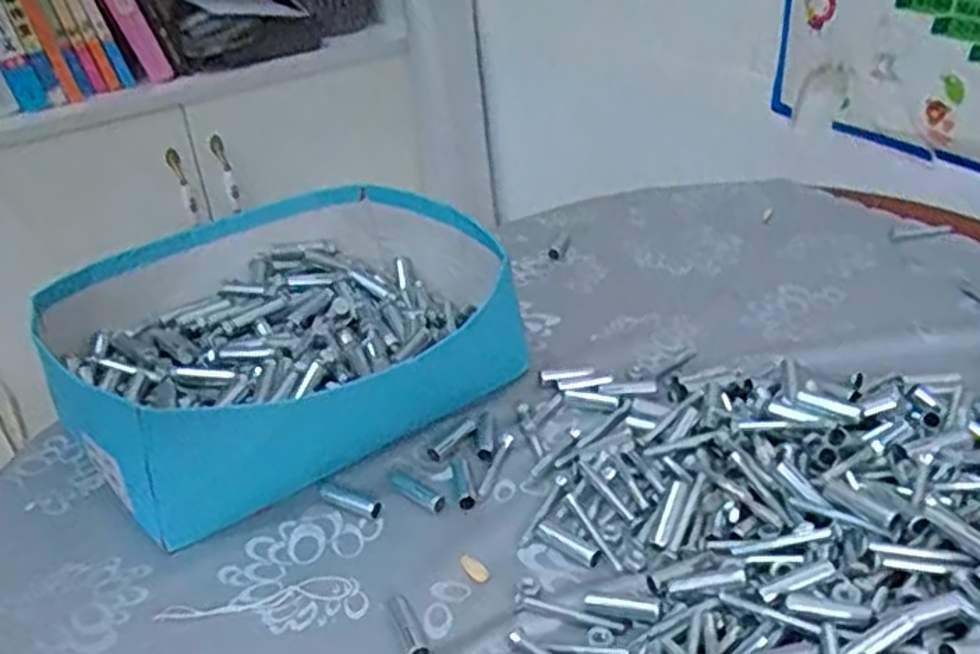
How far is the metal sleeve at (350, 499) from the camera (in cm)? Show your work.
Edge pixels: (319, 488), (380, 512)
Real span ≈ 4.0 cm
Span in pixels = √((380 - 319)² + (512 - 488)²) = 66 px
Focal length ≈ 880 px
Depth = focal length × real span / span in pixels = 880 × 4.0 / 66 = 53.3 cm
